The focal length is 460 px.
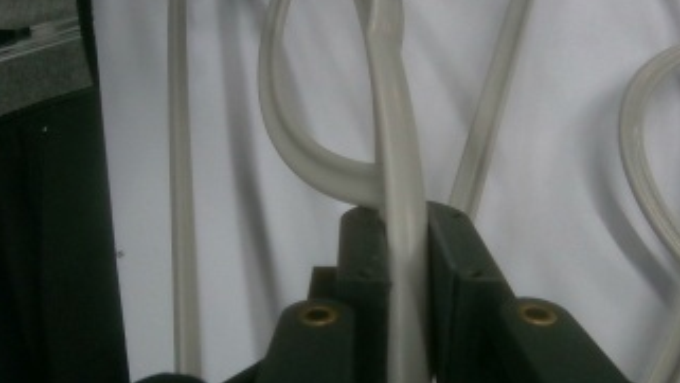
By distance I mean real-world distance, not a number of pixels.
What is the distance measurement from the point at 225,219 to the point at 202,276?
0.026m

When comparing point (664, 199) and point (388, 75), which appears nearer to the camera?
point (388, 75)

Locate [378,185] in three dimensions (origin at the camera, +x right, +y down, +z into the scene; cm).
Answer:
(0.8, -0.1, 9.2)

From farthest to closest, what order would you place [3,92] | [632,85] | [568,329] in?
[3,92], [632,85], [568,329]

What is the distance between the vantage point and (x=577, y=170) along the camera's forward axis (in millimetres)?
193

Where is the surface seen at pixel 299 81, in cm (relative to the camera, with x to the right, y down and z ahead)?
(-2.0, -5.5, 23.4)

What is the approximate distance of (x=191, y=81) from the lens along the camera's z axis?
0.790 feet

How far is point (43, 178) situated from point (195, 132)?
0.449 ft

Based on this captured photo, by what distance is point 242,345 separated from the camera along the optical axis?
172mm

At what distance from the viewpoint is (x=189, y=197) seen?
20.7cm

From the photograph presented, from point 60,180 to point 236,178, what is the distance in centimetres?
15.0

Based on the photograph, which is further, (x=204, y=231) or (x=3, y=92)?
(x=3, y=92)

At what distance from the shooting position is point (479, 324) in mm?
70

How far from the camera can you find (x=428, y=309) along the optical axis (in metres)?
0.082

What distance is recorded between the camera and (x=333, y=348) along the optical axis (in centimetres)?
6.0

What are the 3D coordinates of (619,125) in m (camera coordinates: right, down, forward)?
(0.118, -0.028, 0.190)

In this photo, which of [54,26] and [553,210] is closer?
[553,210]

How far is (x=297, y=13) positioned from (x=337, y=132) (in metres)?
0.085

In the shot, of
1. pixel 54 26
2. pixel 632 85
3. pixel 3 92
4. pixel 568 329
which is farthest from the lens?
pixel 54 26

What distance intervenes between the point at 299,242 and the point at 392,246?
109 mm

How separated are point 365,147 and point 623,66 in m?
0.132

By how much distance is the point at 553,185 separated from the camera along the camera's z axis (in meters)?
0.191

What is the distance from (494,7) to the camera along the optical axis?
246mm
